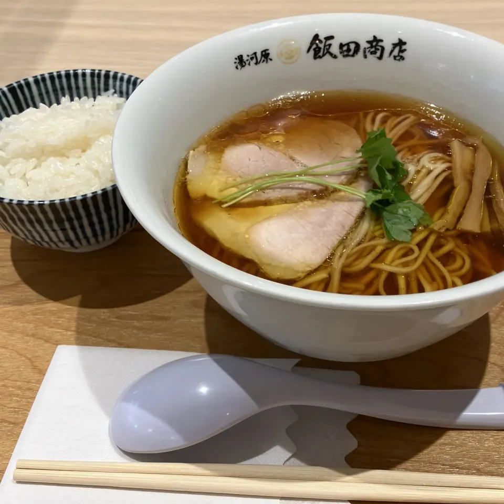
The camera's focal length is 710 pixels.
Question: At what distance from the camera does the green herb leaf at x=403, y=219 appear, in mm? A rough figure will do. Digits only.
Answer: 333

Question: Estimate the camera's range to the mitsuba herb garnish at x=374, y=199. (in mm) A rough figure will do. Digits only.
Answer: 330

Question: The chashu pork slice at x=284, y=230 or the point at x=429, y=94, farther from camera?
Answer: point at x=429, y=94

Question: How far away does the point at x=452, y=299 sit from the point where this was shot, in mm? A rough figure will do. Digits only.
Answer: 247

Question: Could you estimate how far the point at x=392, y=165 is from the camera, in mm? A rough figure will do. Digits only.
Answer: 342

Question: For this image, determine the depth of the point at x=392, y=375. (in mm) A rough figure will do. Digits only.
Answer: 325

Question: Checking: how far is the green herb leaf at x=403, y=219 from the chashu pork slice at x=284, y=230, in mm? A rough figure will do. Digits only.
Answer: 57

